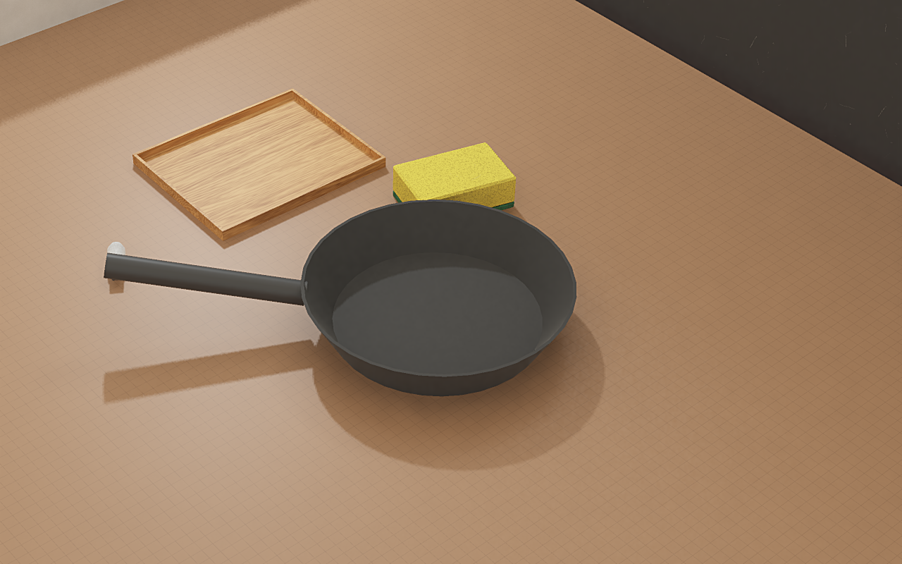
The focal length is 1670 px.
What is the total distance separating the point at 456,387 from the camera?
138.8 centimetres

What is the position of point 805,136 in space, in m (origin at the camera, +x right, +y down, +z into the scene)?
(0.366, -0.150, 1.723)

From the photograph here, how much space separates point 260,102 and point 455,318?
38.0 centimetres

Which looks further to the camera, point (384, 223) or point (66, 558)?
point (384, 223)

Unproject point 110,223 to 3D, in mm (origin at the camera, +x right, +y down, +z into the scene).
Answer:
(-320, -55, 1574)

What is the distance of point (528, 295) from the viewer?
150.7cm

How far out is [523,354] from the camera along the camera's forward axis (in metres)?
1.445

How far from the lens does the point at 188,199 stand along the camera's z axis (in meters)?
1.588

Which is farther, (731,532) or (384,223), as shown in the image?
(384,223)

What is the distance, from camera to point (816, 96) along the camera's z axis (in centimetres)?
174.3

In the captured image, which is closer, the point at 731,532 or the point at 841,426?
the point at 731,532

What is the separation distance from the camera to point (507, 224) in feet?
5.020

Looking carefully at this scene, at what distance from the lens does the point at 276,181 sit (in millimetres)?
1628

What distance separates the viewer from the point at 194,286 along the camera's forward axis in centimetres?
142.9

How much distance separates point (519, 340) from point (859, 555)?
0.346 m

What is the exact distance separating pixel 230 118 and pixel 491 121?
268 millimetres

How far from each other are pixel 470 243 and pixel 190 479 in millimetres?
368
